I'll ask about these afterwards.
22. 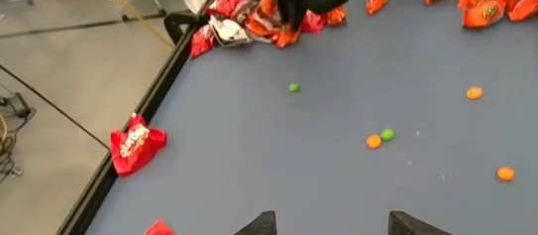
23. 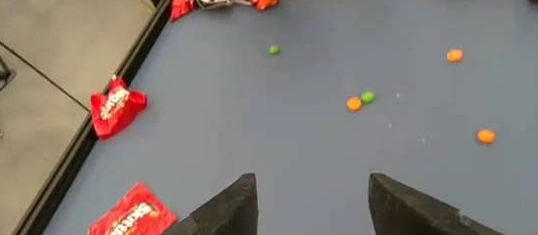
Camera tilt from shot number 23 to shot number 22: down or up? up
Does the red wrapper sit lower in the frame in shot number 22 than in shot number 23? yes
